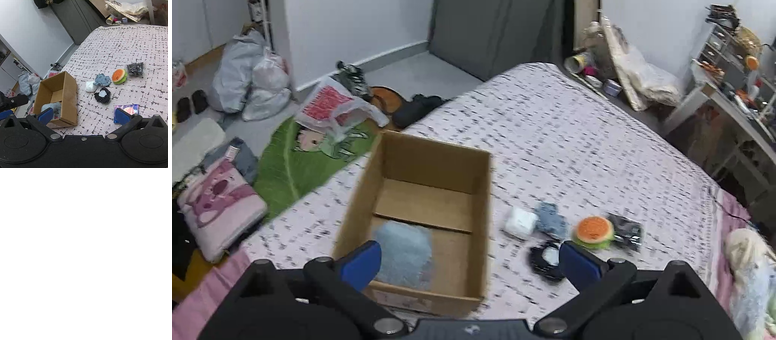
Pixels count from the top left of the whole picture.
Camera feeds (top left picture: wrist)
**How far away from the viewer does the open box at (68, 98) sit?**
around 308 mm

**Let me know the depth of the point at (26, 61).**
around 1131 mm

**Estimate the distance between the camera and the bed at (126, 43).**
around 430 mm

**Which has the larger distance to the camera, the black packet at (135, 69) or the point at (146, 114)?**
the black packet at (135, 69)

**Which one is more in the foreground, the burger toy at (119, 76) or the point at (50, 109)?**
the point at (50, 109)

